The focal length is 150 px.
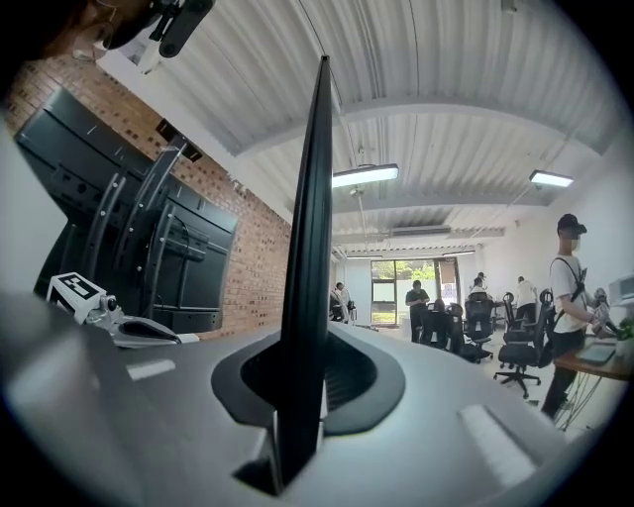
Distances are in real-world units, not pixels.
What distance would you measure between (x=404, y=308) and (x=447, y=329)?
3.064 metres

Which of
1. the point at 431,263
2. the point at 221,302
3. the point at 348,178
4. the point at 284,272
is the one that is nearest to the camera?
the point at 221,302

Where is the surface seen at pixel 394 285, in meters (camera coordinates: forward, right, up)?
(4.309, 2.354, -1.124)

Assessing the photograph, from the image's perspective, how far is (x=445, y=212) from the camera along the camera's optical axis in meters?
2.330

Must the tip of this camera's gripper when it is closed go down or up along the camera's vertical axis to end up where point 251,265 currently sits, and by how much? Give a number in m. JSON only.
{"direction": "down", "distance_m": 0.135}

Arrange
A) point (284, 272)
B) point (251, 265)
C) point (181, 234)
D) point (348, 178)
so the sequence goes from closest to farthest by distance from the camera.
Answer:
point (181, 234), point (348, 178), point (251, 265), point (284, 272)

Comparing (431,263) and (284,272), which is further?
(431,263)

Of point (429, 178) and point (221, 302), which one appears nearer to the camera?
point (221, 302)

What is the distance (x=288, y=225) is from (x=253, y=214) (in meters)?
0.787

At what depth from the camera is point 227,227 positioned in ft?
2.558

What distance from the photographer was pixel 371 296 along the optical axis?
4.348m

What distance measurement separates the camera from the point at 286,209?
2.391m

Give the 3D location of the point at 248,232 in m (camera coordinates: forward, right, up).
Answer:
(1.613, -0.814, 0.201)

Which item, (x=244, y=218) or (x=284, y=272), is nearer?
(x=244, y=218)

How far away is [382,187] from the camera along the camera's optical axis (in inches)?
80.15

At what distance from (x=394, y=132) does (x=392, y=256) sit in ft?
11.891

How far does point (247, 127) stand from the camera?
1205 millimetres

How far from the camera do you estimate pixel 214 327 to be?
0.601m

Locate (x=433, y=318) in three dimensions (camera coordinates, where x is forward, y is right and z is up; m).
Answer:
(1.687, 1.598, -0.963)

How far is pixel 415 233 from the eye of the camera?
278.2 centimetres

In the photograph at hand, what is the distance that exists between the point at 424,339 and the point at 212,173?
3291 millimetres

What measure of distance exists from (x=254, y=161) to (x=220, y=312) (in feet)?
5.925

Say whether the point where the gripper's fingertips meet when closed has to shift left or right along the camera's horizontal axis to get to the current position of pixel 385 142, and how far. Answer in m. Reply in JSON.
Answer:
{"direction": "right", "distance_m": 0.718}

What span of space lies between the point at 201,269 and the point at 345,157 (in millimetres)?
1779

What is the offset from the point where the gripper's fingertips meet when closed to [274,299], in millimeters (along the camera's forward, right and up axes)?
(1885, -614, -647)

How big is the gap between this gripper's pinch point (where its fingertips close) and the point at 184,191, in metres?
0.790

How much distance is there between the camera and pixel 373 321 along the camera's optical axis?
4.338 m
